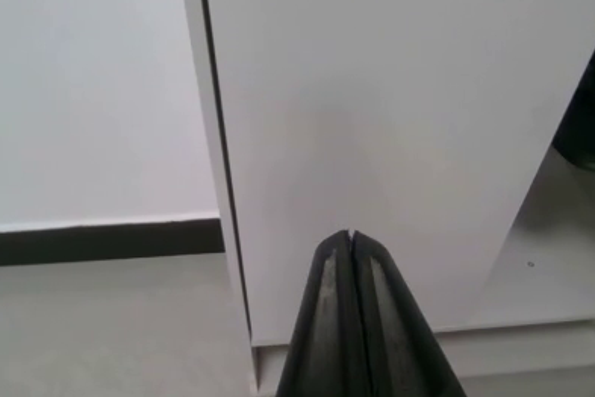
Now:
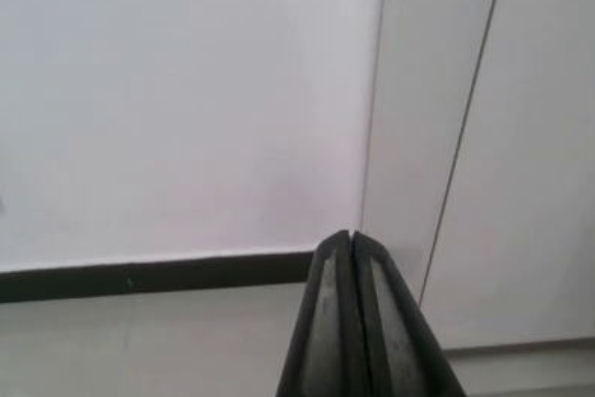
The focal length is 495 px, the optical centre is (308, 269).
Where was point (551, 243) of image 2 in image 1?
[377, 224]
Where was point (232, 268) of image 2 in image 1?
[93, 242]
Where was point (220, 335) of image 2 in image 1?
[76, 315]
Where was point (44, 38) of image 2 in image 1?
out of view
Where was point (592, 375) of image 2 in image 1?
[489, 366]
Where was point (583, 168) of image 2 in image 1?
[386, 132]
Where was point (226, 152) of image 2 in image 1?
[52, 110]
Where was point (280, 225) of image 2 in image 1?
[139, 193]
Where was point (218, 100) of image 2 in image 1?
[26, 48]
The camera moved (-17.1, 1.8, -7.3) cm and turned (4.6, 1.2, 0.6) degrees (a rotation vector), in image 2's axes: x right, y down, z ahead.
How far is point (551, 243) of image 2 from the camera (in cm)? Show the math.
In image 1: (377, 224)
Lens distortion: small
Without the rotation = (377, 224) rotated by (-4.6, -1.2, -0.6) degrees = (366, 263)
Shift in x = 366 - 551 = -185 px
Pixels from centre = 366 - 308 = 58 px
Depth = (focal length * move right - pixels from centre * move ahead) / shift = (495 * (-17.1) - 58 * (-7.3)) / (-185) = (-8464.5 - (-423.4)) / (-185) = -8041.1 / (-185) = 43.5 cm
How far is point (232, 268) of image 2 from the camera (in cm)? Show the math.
In image 1: (93, 242)
Lens distortion: small
Without the rotation = (93, 242) rotated by (-4.6, -1.2, -0.6) degrees = (81, 284)
Shift in x = 81 - 232 = -151 px
Pixels from centre = 81 - 308 = -227 px
Depth = (focal length * move right - pixels from centre * move ahead) / shift = (495 * (-17.1) - (-227) * (-7.3)) / (-151) = (-8464.5 - 1657.1) / (-151) = -10121.6 / (-151) = 67.0 cm
